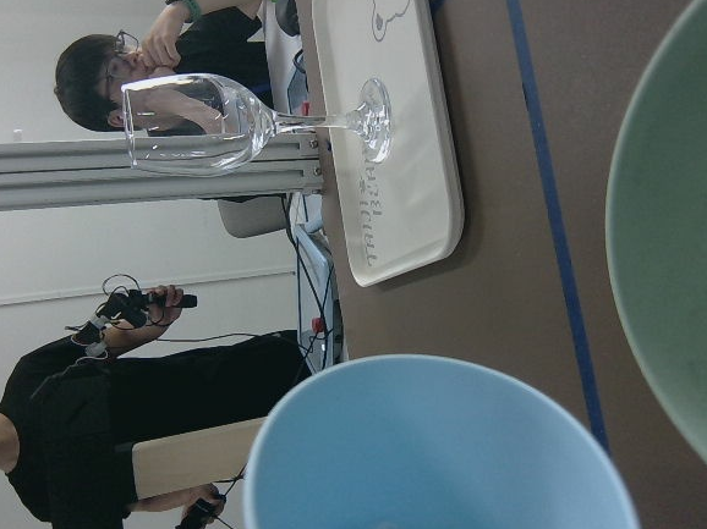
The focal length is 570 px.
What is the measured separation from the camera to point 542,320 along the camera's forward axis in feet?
0.967

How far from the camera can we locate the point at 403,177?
0.439 meters

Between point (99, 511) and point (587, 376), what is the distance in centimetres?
105.6

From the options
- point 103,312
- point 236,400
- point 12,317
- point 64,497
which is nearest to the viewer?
point 64,497

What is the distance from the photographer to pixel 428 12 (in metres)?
0.365

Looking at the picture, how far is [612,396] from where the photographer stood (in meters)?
0.252

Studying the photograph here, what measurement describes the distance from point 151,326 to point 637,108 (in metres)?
1.434

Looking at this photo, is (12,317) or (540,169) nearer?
(540,169)

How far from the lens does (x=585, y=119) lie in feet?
0.816

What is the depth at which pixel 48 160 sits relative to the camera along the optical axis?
1.856ft

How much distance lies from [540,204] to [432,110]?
105 mm

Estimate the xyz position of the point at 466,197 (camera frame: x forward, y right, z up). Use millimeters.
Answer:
(354, 71, 42)

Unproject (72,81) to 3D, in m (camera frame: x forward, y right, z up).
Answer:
(1.212, -0.593, 0.388)

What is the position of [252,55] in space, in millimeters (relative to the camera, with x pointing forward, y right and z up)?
(1385, -245, 508)

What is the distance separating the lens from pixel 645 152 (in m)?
0.159

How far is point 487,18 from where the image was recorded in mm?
311

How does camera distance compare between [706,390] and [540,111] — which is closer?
[706,390]

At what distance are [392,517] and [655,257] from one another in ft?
0.392

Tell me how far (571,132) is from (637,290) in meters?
0.113

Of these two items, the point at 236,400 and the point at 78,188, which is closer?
the point at 78,188

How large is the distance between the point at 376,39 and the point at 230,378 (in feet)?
4.046

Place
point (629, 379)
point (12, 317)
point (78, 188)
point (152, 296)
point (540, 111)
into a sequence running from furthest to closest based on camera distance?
point (12, 317) → point (152, 296) → point (78, 188) → point (540, 111) → point (629, 379)

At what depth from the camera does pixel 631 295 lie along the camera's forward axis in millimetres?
167
